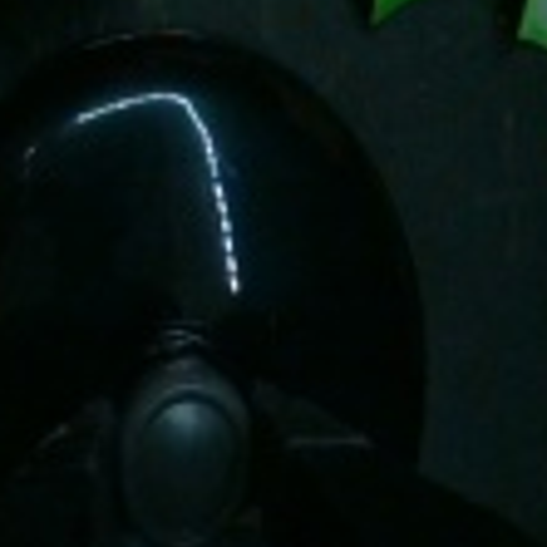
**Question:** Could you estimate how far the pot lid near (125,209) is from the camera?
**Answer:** 0.142 metres

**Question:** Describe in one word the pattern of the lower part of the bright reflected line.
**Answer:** Dashed

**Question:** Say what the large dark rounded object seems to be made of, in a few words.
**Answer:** Glass or glossy plastic

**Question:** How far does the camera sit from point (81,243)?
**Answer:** 0.141 metres

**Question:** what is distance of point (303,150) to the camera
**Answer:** 0.154 metres

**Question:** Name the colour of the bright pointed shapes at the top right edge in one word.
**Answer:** Green

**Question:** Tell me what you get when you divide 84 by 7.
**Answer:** Dividing 84 by 7 gives 12.

